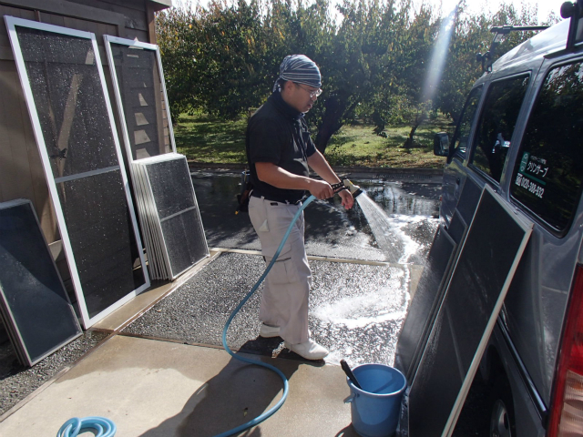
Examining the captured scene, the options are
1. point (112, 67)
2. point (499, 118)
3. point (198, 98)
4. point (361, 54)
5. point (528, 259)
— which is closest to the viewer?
point (528, 259)

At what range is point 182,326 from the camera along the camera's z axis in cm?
361

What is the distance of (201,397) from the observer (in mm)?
2766

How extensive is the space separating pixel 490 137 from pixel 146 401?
2786 millimetres

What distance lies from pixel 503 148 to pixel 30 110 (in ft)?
10.5

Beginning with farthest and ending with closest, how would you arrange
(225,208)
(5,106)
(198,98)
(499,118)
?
(198,98) → (225,208) → (5,106) → (499,118)

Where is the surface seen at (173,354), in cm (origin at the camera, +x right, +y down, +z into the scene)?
(-87, 101, 322)

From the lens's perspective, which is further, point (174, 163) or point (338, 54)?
point (338, 54)

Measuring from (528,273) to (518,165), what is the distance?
70 cm

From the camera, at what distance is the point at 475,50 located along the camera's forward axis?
36.4 ft

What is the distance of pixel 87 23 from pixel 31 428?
10.9 ft

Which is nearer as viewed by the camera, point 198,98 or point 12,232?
point 12,232

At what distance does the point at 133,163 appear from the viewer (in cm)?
418

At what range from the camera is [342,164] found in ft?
38.9

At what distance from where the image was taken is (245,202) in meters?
3.18

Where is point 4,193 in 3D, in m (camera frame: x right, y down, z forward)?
(-2.23, -0.19, 3.38)

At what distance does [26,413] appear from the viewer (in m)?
2.63

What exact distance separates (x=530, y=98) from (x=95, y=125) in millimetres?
3307

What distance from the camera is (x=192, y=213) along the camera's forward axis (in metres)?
4.83

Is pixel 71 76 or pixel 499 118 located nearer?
pixel 499 118

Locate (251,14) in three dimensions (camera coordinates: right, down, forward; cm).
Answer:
(-107, -551, 1172)

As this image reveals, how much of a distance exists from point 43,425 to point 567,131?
10.1ft

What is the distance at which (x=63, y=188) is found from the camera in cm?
344
